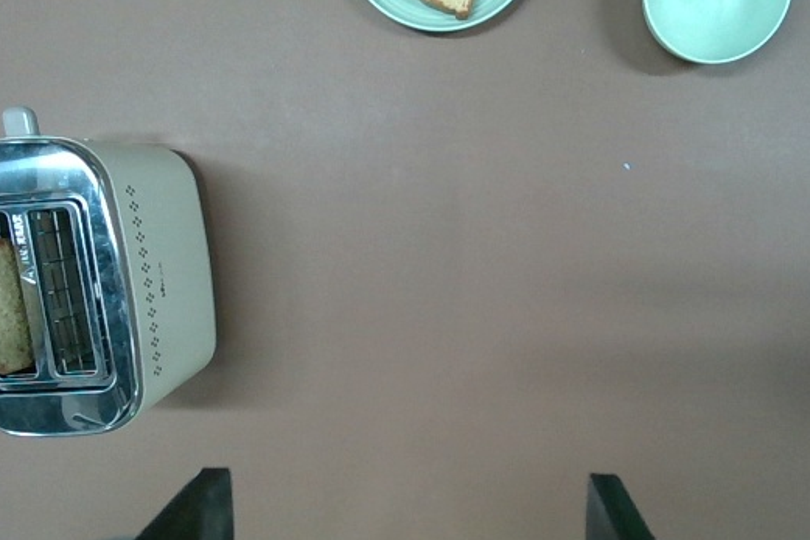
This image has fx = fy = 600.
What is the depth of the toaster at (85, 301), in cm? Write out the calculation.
Actual size: about 24.7 cm
Endpoints: (59, 138), (107, 431)
Size in pixels = sqrt((107 - 59)^2 + (431 - 138)^2) = 297 px
Distance = focal length * actual size / size in pixels = 600 * 24.7 / 297 = 49.9 cm
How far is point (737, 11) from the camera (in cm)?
58.2
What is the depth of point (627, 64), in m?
0.611
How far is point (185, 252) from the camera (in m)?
0.591
